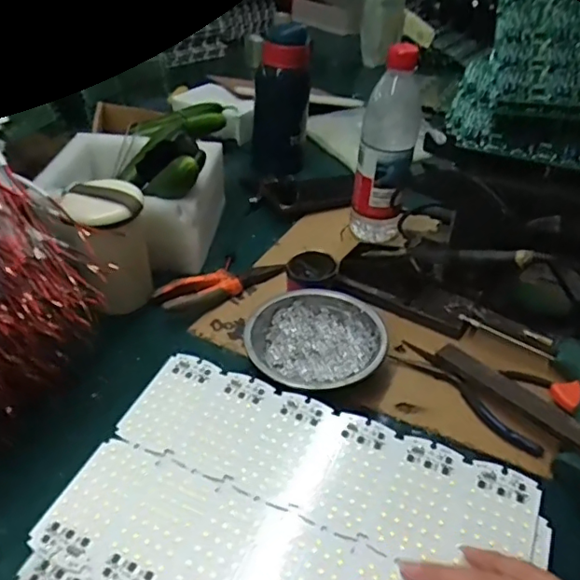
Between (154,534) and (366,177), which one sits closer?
(154,534)

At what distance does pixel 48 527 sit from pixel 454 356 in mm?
359

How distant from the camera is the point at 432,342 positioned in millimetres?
558

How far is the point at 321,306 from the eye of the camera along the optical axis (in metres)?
0.56

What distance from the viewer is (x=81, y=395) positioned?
51.1 centimetres

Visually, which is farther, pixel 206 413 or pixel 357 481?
pixel 206 413

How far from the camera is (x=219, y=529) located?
0.37 metres

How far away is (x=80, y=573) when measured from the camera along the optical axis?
0.35 metres

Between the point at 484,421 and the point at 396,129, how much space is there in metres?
0.32

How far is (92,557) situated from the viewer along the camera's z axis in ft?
1.17

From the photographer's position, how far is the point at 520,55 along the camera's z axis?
534mm

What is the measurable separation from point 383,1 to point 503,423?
41.62 inches

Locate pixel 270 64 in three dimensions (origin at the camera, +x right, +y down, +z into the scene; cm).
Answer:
(-2.6, -31.2, 77.5)

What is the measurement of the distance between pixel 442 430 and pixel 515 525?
12.1 centimetres

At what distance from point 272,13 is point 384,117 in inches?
41.25

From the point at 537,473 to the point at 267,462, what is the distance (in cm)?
22.3

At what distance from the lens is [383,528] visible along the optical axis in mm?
368

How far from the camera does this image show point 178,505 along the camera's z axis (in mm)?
381

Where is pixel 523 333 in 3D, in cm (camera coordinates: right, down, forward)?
(22.7, 4.2, 54.3)

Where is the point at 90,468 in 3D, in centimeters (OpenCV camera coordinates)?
(-14.3, 12.8, 40.2)

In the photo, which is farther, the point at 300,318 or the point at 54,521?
the point at 300,318

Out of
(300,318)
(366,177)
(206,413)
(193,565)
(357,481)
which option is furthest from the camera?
(366,177)

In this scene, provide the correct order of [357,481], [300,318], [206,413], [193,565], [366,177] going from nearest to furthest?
[193,565] < [357,481] < [206,413] < [300,318] < [366,177]
